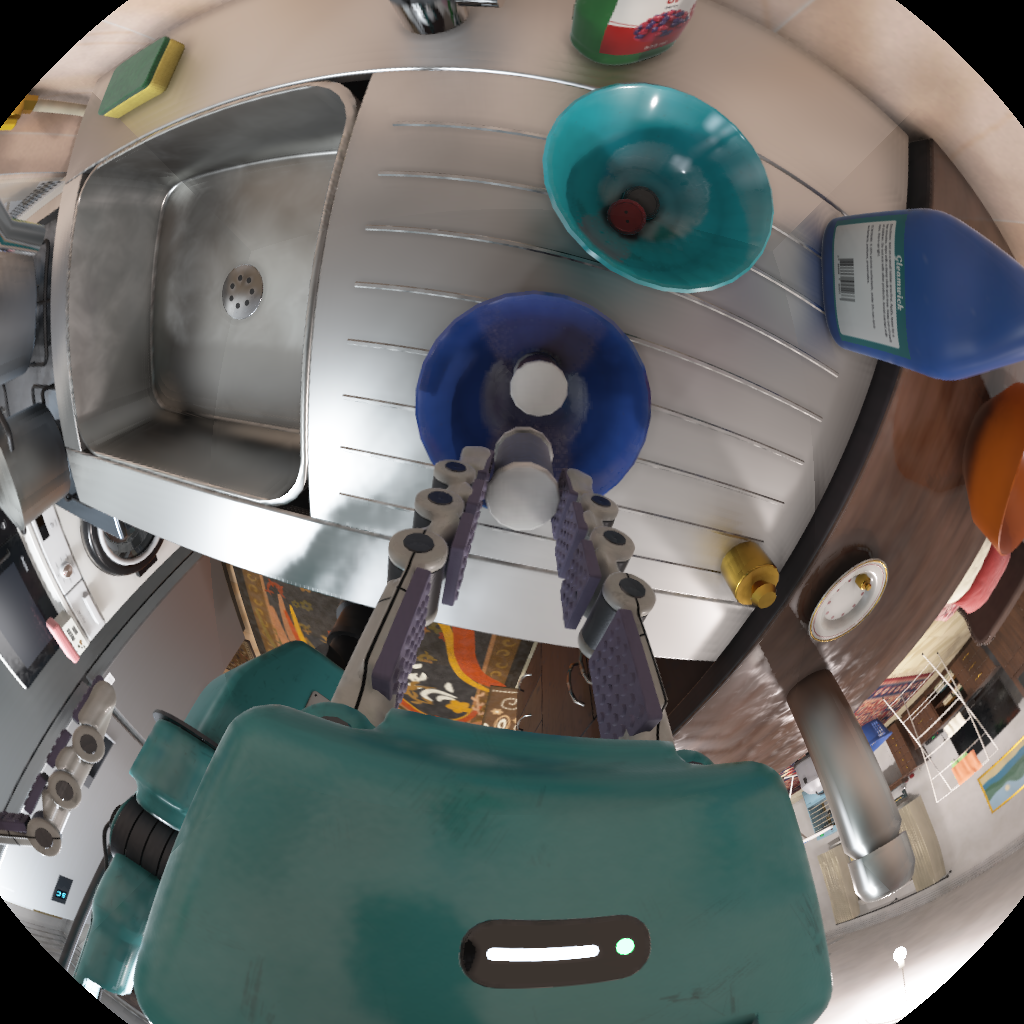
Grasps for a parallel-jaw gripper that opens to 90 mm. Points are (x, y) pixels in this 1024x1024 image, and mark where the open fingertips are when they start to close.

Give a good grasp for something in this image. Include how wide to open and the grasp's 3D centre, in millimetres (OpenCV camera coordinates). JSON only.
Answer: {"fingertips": [[495, 385], [580, 374]], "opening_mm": 50, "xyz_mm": [15, -77, 216]}

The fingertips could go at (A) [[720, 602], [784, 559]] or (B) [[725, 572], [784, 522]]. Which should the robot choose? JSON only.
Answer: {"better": "A", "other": "slips"}

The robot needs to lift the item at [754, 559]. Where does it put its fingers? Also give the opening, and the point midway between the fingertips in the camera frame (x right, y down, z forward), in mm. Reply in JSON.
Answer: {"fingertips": [[720, 596], [779, 551]], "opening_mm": 65, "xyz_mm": [202, 53, 281]}

